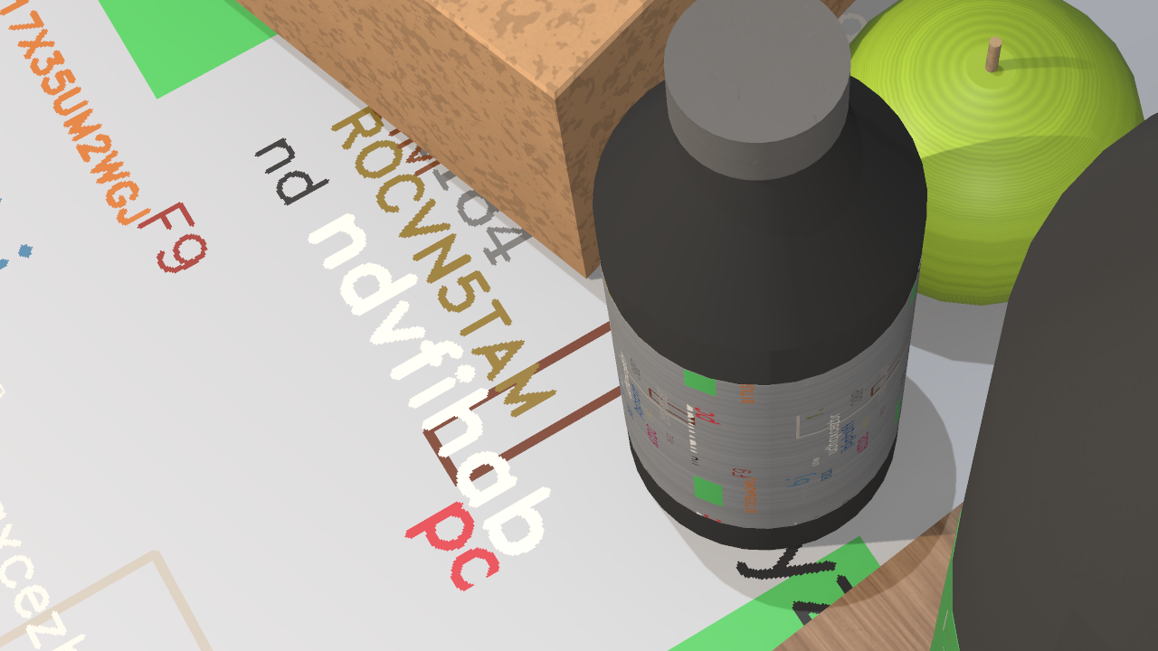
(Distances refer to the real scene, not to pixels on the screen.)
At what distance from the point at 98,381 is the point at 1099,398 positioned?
331 mm

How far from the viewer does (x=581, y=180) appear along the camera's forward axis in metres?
0.50

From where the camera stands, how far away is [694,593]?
0.51m

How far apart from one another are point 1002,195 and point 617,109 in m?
0.08

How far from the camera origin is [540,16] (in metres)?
0.47

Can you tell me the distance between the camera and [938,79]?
0.48 metres

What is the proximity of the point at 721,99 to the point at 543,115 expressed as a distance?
0.10 m

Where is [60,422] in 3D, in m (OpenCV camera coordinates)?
(-0.119, 0.022, 0.535)

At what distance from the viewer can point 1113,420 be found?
0.25 meters

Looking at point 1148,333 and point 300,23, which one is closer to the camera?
point 1148,333

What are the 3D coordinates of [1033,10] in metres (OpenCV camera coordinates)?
(0.095, -0.066, 0.488)

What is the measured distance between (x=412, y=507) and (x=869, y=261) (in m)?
0.15

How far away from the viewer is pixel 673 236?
1.312 ft

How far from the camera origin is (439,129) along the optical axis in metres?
0.53

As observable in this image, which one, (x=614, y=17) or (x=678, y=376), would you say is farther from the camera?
(x=614, y=17)

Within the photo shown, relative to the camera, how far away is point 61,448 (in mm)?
532

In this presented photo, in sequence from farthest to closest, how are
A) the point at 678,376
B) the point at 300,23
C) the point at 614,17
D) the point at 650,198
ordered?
the point at 300,23, the point at 614,17, the point at 678,376, the point at 650,198

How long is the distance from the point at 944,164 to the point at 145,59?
0.21 meters

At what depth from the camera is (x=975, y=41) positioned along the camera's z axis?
18.99 inches

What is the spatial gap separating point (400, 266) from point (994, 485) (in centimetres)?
28.1

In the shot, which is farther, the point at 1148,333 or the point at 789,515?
the point at 789,515

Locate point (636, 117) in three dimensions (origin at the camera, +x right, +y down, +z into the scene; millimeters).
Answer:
(10, -37, 415)

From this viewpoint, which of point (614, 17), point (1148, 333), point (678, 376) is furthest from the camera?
point (614, 17)
